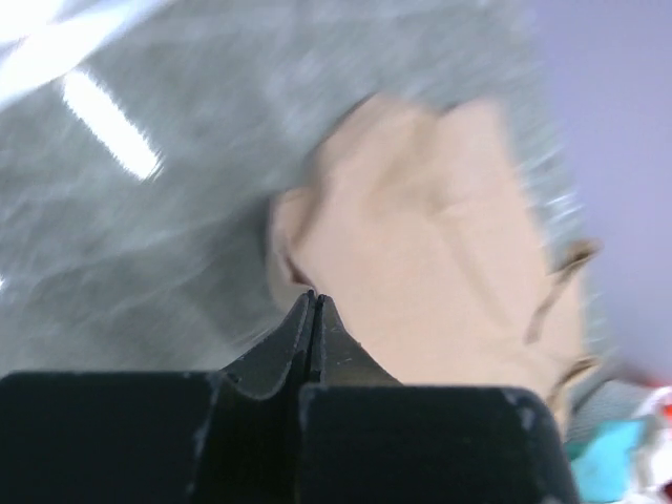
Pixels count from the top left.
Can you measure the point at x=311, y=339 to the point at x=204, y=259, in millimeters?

222

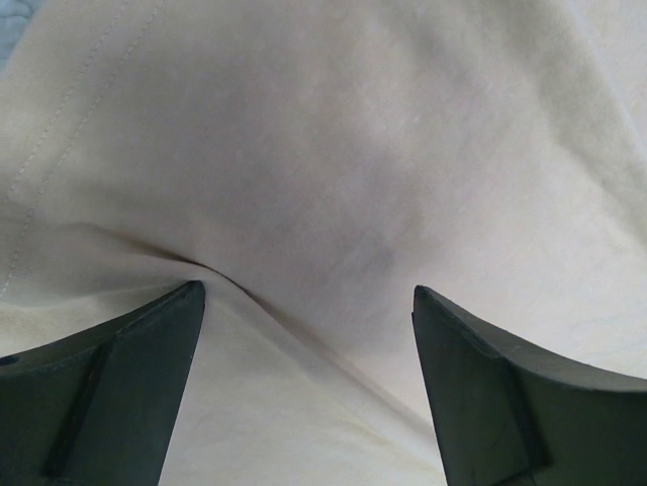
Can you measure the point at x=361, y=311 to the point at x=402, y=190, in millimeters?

59

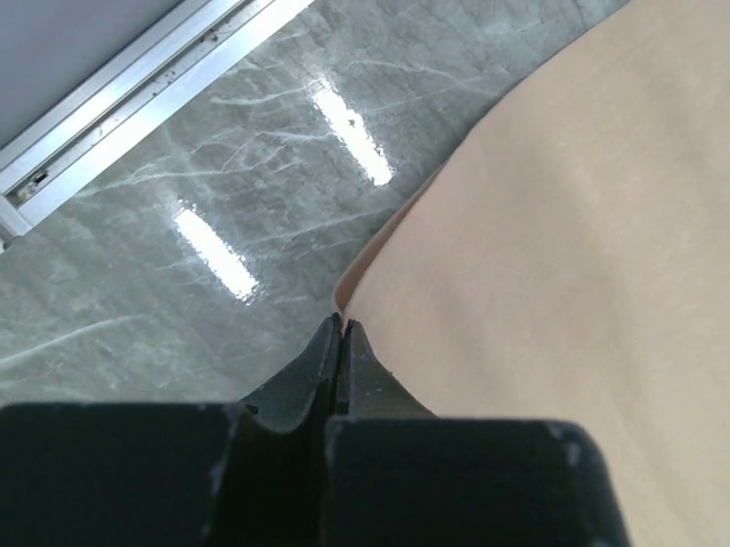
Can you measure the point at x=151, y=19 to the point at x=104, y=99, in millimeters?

51

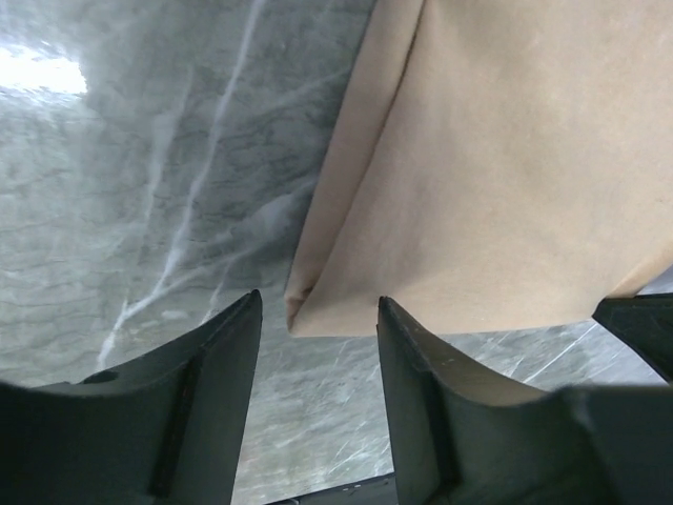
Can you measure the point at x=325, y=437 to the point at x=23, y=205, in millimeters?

216

